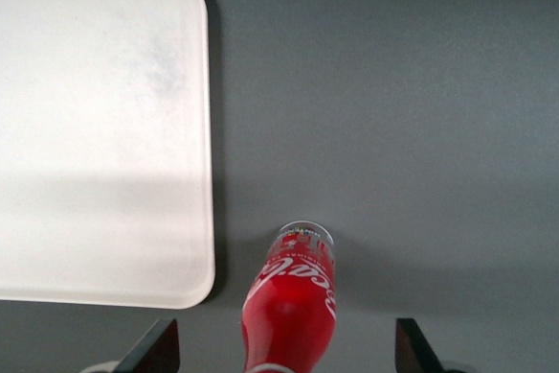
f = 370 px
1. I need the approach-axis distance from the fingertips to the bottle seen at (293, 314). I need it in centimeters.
1.9 cm
